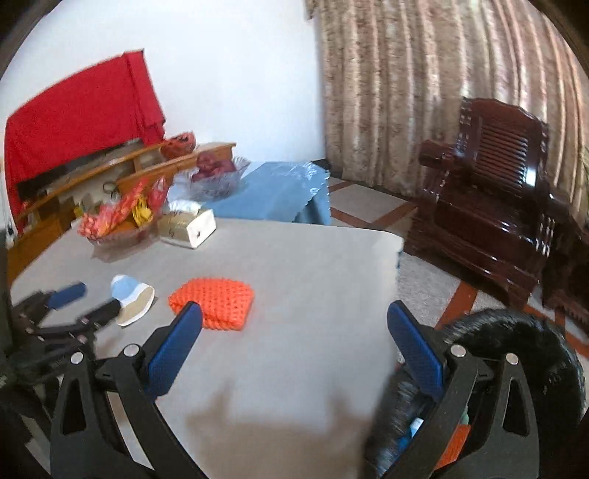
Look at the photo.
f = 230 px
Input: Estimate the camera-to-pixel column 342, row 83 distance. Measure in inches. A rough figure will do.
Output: 72 inches
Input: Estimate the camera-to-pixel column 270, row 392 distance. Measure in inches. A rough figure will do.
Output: 8 inches
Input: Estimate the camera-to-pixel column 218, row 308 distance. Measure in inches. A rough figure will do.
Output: 10 inches
